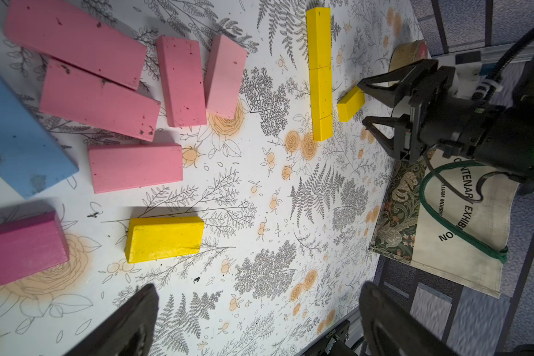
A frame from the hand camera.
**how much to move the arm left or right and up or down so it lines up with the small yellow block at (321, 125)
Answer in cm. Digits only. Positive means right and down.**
[+9, -2]

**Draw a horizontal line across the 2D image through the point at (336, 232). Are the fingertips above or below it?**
below

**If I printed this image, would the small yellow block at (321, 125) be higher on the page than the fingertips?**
yes

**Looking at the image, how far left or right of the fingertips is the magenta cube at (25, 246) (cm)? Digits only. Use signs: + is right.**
-13

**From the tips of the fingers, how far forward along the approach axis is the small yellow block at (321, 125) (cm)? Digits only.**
22

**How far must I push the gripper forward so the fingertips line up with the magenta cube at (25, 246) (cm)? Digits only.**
3

